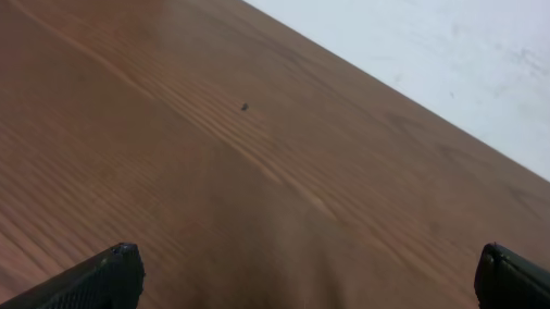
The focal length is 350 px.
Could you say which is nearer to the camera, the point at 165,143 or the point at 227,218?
the point at 227,218

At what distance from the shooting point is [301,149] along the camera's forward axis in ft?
1.30

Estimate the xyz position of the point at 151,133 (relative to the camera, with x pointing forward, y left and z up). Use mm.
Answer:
(343, 116, 20)

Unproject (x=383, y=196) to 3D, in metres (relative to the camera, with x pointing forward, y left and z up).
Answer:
(0.385, -0.120, -0.046)

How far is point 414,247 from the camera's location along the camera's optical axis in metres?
0.34

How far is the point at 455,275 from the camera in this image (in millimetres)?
333

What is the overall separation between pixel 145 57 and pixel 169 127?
127 mm

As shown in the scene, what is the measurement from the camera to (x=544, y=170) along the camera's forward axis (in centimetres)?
54.6

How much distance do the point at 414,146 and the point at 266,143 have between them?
0.752 feet

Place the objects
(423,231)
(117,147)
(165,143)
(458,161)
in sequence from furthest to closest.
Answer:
(458,161)
(423,231)
(165,143)
(117,147)

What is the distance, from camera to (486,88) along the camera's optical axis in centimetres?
52.8

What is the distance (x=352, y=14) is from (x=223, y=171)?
38.7 cm

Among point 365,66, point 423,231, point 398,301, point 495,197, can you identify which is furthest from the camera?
point 365,66

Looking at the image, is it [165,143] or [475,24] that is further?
[475,24]

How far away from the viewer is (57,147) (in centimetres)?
29.8

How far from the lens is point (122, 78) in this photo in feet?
1.27

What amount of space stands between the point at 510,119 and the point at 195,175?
50.1 cm

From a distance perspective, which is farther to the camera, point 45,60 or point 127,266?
point 45,60

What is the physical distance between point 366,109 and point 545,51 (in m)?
0.27

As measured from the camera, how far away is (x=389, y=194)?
15.42 inches

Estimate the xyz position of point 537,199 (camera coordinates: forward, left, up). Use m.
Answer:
(0.491, -0.388, -0.067)

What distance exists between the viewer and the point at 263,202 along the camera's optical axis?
1.065 ft

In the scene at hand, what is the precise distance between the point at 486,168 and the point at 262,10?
46.9cm
